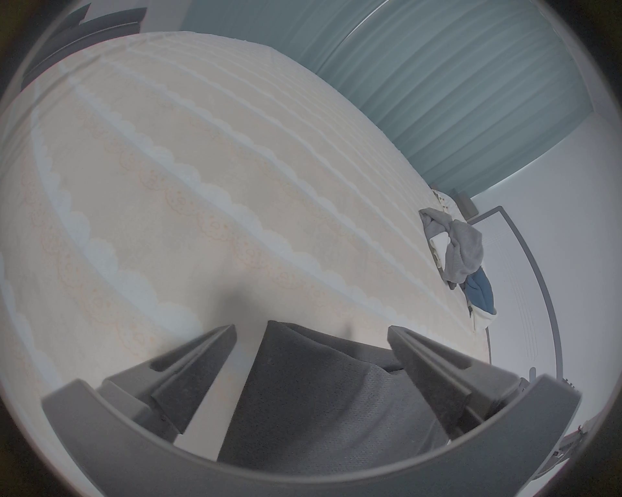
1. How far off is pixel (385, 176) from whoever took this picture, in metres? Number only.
0.370
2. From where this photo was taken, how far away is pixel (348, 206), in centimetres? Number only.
19.9
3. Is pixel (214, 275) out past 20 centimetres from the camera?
No.
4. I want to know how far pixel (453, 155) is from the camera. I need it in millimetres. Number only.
1005
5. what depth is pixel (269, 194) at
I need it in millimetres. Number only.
136
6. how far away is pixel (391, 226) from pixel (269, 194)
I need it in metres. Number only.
0.203
